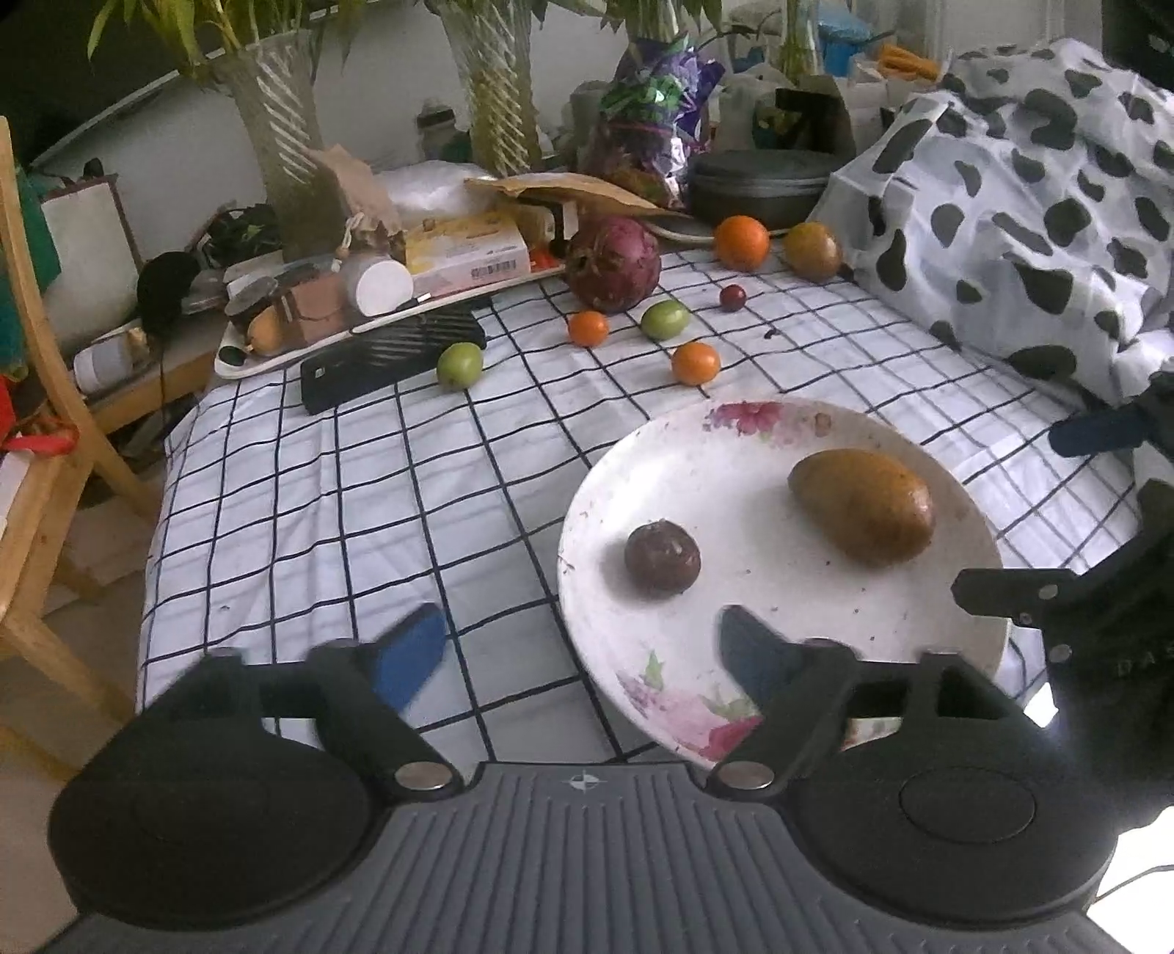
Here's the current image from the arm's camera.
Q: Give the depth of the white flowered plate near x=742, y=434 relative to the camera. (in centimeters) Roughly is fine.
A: 28 cm
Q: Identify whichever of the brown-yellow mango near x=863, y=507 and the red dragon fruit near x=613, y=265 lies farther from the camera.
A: The red dragon fruit
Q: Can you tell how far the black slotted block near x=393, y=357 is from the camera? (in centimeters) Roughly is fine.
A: 38 cm
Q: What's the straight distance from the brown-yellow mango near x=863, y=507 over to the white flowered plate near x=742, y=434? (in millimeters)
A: 83 mm
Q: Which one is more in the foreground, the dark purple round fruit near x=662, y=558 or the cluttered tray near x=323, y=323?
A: The dark purple round fruit
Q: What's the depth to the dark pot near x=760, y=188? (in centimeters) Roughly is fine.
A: 45 cm
